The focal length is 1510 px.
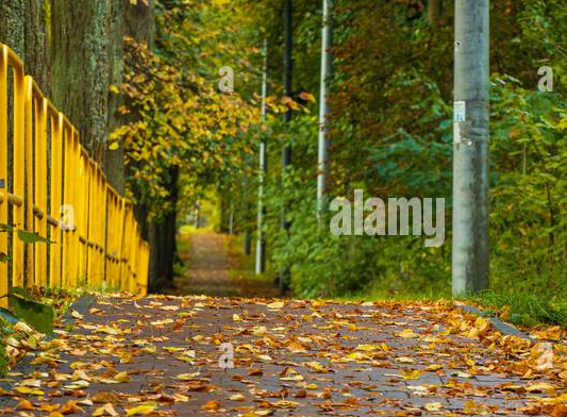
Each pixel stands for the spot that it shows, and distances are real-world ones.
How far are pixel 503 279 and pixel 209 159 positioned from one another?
526 inches

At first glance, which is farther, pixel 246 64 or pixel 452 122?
pixel 246 64

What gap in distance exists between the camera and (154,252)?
3628cm

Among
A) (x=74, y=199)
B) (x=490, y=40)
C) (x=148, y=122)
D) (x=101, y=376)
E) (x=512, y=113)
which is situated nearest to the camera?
(x=101, y=376)

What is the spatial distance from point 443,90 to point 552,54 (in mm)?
2229

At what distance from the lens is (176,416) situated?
23.1ft

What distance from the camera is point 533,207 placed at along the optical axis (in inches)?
656

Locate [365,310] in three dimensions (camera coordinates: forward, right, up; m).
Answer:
(12.21, 0.67, -0.83)

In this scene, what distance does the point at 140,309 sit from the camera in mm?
11667

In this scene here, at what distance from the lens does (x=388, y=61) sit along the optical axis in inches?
863

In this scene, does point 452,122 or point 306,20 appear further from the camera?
point 306,20

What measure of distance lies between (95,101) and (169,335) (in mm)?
8505

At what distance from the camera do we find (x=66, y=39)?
692 inches

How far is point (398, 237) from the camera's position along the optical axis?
22.1m

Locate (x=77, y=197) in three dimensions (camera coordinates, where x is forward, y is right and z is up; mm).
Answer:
(14188, -1913, 100)

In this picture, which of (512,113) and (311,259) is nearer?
(512,113)

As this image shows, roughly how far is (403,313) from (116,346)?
11.8 ft

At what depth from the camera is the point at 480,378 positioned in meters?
8.47

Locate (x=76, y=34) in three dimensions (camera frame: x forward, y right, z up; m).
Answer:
(17.59, -2.37, 1.99)

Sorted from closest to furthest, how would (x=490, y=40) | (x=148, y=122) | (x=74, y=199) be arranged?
(x=74, y=199), (x=490, y=40), (x=148, y=122)

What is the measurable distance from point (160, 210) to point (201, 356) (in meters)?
24.1

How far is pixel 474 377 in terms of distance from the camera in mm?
8508

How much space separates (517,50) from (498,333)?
10.5 meters
